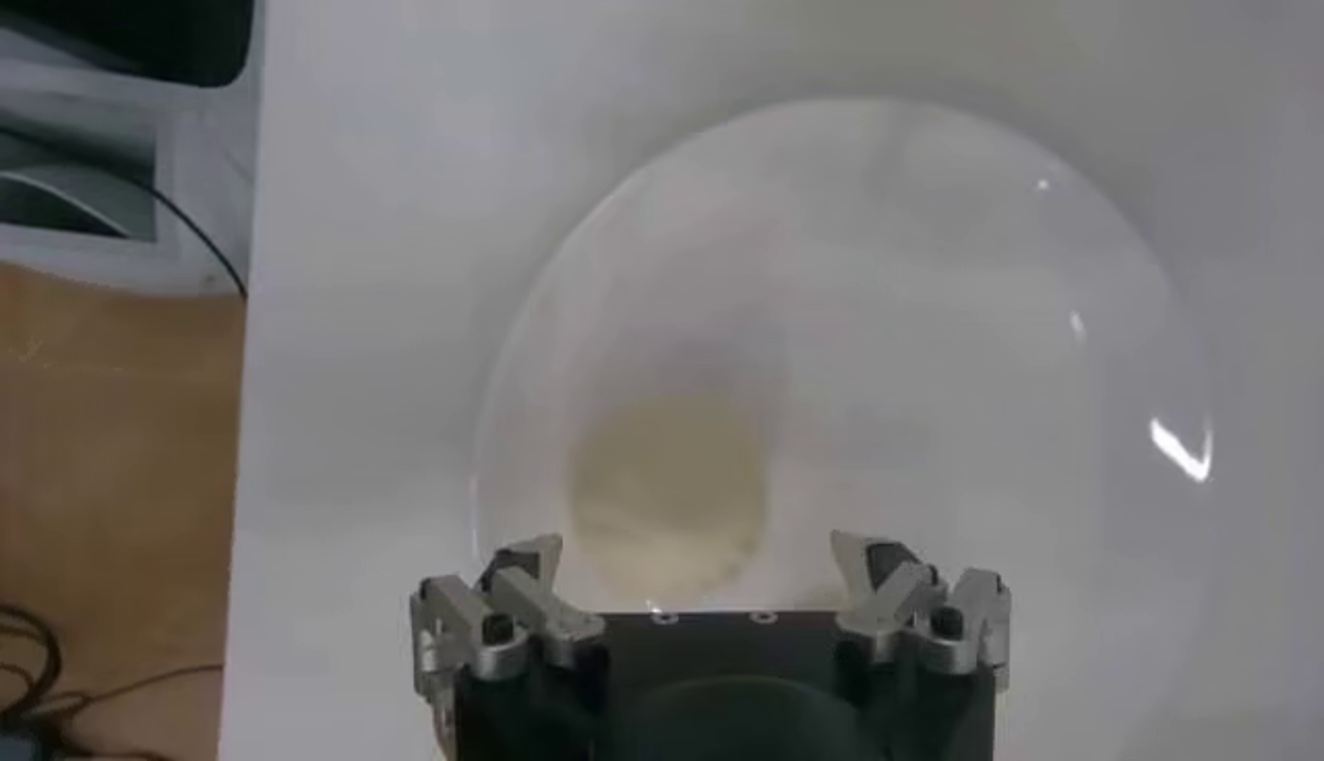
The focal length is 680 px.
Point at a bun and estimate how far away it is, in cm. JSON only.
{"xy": [667, 489], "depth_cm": 26.3}
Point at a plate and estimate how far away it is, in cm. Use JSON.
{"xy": [994, 311], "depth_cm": 29.3}
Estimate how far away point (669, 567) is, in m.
0.262
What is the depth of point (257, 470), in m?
0.263
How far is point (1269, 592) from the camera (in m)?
0.325
